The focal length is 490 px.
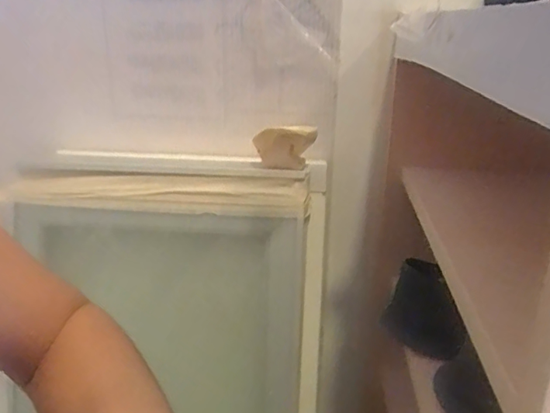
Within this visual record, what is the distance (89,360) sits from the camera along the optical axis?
34.5 cm

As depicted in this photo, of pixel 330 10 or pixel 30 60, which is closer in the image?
pixel 330 10

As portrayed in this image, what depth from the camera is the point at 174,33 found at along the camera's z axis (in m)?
0.642

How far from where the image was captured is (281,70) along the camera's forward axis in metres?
0.635

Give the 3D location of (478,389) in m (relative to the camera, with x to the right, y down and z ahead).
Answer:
(0.174, 0.156, 0.421)

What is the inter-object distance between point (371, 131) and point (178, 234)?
31.3cm

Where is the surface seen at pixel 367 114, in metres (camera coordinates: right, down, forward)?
(0.133, -0.133, 0.710)

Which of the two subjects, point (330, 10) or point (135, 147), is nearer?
point (330, 10)

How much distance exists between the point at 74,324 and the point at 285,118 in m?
0.397

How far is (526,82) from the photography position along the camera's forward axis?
0.261 metres

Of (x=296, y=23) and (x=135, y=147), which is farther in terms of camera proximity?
(x=135, y=147)

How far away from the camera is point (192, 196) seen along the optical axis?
0.602 meters

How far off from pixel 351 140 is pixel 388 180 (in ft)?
0.323

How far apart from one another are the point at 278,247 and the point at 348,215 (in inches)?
8.53

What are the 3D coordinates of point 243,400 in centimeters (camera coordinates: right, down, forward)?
(-3.8, 23.5, 59.8)

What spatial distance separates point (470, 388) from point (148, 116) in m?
0.510

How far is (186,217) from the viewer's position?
60.6cm

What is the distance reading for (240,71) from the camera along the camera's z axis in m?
0.649

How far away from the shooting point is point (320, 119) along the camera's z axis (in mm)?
667

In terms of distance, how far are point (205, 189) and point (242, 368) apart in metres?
0.224

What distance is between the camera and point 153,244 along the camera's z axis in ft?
2.031
